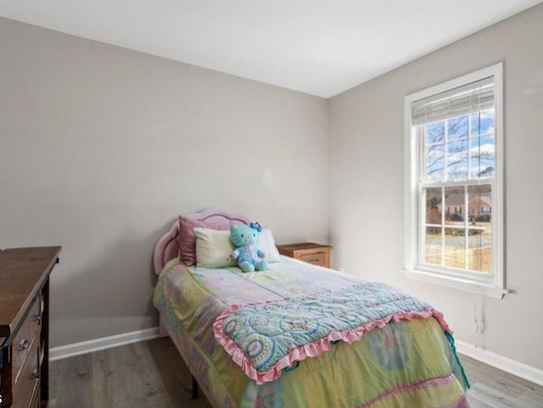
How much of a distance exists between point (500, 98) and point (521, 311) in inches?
61.4

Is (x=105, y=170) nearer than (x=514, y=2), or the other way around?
(x=514, y=2)

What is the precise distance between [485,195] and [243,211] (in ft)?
7.33

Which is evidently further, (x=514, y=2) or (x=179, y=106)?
(x=179, y=106)

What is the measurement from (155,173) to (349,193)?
2116 millimetres

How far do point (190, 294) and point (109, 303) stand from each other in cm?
115

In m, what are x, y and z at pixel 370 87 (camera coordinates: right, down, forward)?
(1.08, -1.27, 3.46)

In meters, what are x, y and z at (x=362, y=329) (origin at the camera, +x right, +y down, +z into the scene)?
(0.40, 0.56, 1.41)

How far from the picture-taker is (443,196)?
282cm

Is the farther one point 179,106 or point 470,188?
point 179,106

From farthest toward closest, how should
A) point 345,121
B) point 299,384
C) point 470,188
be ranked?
point 345,121
point 470,188
point 299,384

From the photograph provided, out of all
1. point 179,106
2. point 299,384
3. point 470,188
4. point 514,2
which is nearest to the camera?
point 299,384

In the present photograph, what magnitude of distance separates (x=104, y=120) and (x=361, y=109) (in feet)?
8.42

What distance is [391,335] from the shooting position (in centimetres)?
148

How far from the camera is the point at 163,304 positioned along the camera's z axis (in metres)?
2.57

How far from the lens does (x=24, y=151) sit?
2520mm

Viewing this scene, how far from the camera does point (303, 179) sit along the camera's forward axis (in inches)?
154

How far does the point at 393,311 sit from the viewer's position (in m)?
1.56

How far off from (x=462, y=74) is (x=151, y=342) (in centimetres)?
348

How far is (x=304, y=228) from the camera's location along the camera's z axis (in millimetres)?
3913

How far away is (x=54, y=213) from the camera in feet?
8.56

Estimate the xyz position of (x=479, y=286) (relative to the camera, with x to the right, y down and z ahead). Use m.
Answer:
(1.62, 0.64, 2.43)

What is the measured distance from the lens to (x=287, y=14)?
233 centimetres
